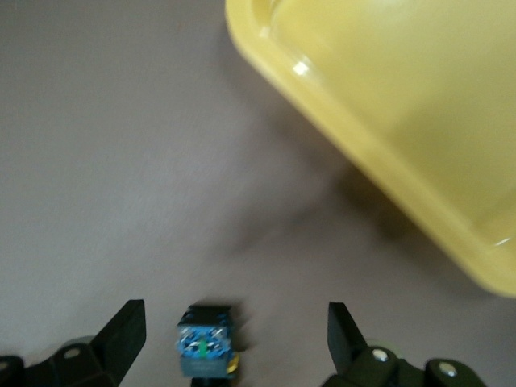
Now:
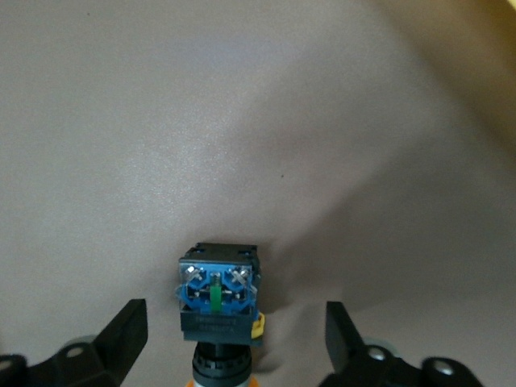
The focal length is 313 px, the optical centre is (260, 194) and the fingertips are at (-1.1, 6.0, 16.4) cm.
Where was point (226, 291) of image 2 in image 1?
[209, 344]
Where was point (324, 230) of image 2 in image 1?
[276, 292]
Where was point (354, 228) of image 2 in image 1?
[297, 289]
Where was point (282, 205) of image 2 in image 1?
[246, 278]
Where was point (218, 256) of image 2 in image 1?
[203, 320]
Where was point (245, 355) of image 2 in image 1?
[225, 383]
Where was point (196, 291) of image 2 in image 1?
[189, 345]
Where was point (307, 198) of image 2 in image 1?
[263, 272]
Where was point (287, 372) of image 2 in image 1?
out of view
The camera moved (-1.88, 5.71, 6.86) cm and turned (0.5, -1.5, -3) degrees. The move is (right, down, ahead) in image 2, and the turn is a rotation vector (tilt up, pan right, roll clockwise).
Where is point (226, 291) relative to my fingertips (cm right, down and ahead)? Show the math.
Same point in image 1: (209, 344)
Lens distortion: small
Corrected for the turn = (209, 344) rotated by (-0.5, 1.5, 3) degrees = (209, 344)
Shift in y = 344 - 291 = 53 px
Pixels from centre = 344 - 194 = 150 px
Depth = (focal length · move down - pixels from centre · move ahead) / shift = (313 · 5.71 - 150 · 6.86) / 53 = (1787.23 - 1029) / 53 = 758.23 / 53 = 14.3 cm
Right of the camera = (x - centre x) · depth / focal length = (226 - 260) · 14.3 / 313 = -1.6 cm
Down from the camera = (y - centre y) · depth / focal length = (291 - 194) · 14.3 / 313 = 4.4 cm
Offset = (right, down, depth) - fingertips = (-1.6, 4.4, 14.3) - (-1.1, 6.0, 16.4) = (-0.5, -1.6, -2.1) cm
Between the fingers? maybe
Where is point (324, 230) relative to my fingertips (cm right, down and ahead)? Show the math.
Same point in image 1: (276, 292)
Lens distortion: small
Corrected for the turn = (276, 292) rotated by (-0.5, 1.5, 3) degrees = (279, 296)
Shift in y = 296 - 230 = 66 px
Pixels from centre = 296 - 194 = 102 px
Depth = (focal length · move down - pixels from centre · move ahead) / shift = (313 · 5.71 - 102 · 6.86) / 66 = (1787.23 - 699.72) / 66 = 1087.51 / 66 = 16.5 cm
Right of the camera = (x - centre x) · depth / focal length = (324 - 260) · 16.5 / 313 = 3.4 cm
Down from the camera = (y - centre y) · depth / focal length = (230 - 194) · 16.5 / 313 = 1.9 cm
Offset = (right, down, depth) - fingertips = (3.4, 1.9, 16.5) - (-1.1, 6.0, 16.4) = (4.5, -4.1, 0.1) cm
Between the fingers? no
